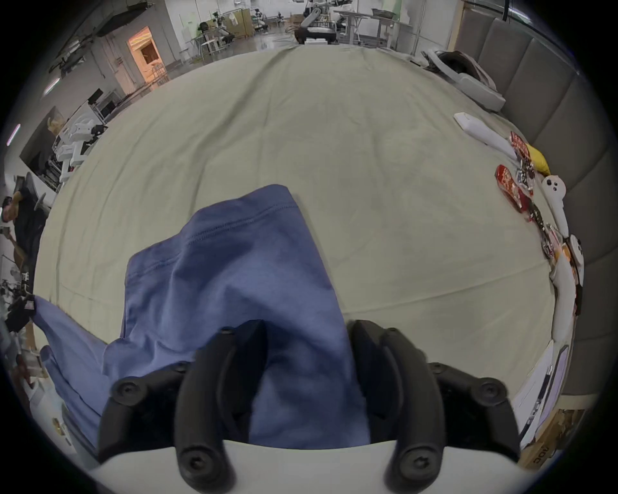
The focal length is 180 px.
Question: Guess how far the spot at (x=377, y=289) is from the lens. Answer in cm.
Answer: Approximately 10.8 centimetres.

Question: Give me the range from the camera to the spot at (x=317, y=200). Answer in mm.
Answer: Maybe 130 millimetres.

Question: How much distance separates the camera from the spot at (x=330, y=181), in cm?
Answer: Maybe 13.5 centimetres.

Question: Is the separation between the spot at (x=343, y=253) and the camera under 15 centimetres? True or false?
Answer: true

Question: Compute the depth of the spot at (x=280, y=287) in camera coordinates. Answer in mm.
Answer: That's 116 millimetres.

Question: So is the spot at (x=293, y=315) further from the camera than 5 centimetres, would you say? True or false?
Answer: true

